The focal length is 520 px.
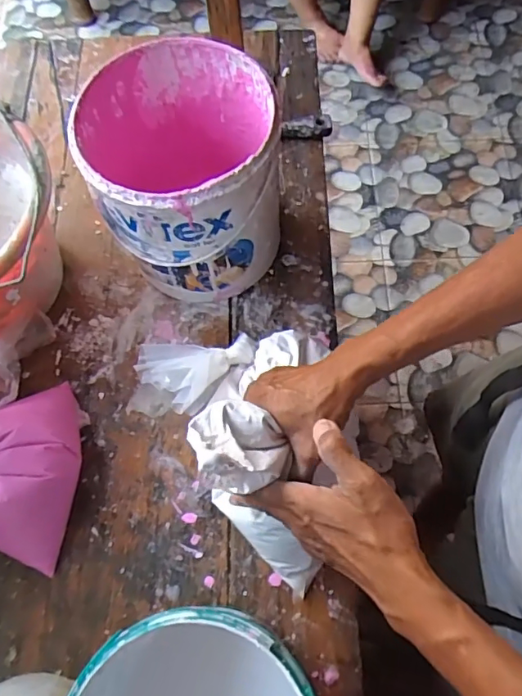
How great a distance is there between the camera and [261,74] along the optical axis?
46.4 centimetres

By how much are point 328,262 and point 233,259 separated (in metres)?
0.135

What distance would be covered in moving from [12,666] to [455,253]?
1365mm

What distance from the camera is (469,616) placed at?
0.305 meters

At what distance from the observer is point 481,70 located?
1710 millimetres

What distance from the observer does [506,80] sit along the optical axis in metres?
1.692

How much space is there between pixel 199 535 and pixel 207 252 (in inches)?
10.91

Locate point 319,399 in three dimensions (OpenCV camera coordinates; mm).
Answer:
(43, 38, 384)

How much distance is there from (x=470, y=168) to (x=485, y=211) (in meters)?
0.153

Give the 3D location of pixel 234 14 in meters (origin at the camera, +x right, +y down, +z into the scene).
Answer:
(-0.030, -0.371, 0.578)

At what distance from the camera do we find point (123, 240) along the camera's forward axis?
515 mm

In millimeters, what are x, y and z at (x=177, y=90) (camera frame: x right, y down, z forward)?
(-86, -264, 534)

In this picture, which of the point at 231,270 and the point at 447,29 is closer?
the point at 231,270

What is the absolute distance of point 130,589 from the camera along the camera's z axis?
499mm

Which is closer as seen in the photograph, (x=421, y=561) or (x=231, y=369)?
(x=421, y=561)

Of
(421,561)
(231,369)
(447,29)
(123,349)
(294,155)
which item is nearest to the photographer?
(421,561)

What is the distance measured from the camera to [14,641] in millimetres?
488

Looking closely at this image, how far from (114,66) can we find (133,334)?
268 mm

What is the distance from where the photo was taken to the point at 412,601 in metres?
0.313

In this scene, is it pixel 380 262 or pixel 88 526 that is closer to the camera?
pixel 88 526

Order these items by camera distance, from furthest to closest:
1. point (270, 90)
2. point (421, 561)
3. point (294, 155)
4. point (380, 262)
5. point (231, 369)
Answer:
point (380, 262)
point (294, 155)
point (231, 369)
point (270, 90)
point (421, 561)

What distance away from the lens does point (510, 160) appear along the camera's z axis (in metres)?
1.573

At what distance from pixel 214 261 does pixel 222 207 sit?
83 millimetres
